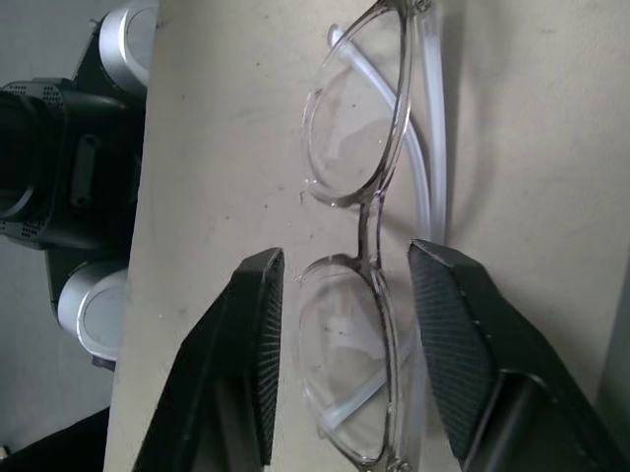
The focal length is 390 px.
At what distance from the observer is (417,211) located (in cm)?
10.3

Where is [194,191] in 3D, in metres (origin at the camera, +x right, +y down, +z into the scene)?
(-0.050, -0.019, 0.169)

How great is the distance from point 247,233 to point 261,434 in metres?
0.09

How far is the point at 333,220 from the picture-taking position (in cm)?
12.9

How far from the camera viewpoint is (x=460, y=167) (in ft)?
0.32

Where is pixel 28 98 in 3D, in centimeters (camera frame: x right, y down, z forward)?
(-21.7, -10.6, 29.6)

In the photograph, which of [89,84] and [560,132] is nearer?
[560,132]

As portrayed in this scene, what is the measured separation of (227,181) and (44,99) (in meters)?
0.24

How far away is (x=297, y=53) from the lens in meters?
0.14

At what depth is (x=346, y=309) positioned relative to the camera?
125 millimetres

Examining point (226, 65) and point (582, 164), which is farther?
point (226, 65)

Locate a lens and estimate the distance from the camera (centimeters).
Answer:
[339, 365], 12.5 centimeters

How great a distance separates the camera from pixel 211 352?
0.215ft

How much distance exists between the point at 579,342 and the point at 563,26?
0.07 m

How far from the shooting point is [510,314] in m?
0.07

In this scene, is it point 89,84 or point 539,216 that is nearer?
point 539,216

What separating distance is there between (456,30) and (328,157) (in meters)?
0.05

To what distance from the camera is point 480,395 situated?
63 millimetres
